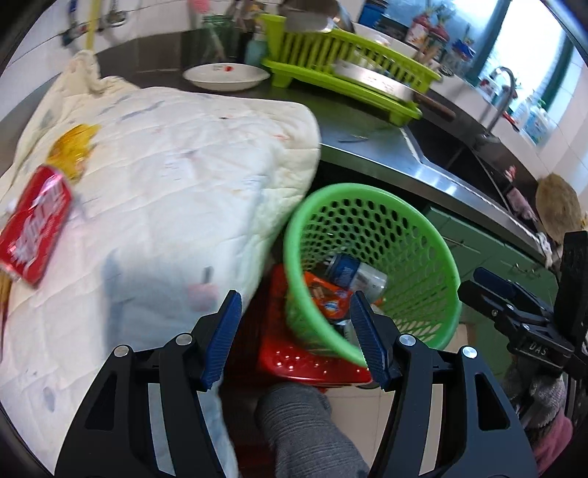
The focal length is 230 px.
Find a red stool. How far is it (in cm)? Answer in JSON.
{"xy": [312, 364], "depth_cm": 40.7}
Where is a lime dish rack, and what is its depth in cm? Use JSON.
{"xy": [325, 75], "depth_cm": 39.8}
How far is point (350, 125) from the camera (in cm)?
39.7
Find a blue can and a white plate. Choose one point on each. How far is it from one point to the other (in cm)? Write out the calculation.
Blue can: pixel (344, 270), depth ≈ 40.4 cm
White plate: pixel (226, 75), depth ≈ 42.4 cm
Difference in the image plane ≈ 51.5 cm
Depth difference = 42.4 − 40.4 = 2.0 cm
Straight-line distance = √(difference in the image plane² + depth difference²) = √(51.5² + 2.0²) = 51.5 cm
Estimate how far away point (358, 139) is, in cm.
36.9
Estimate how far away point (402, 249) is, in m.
0.383
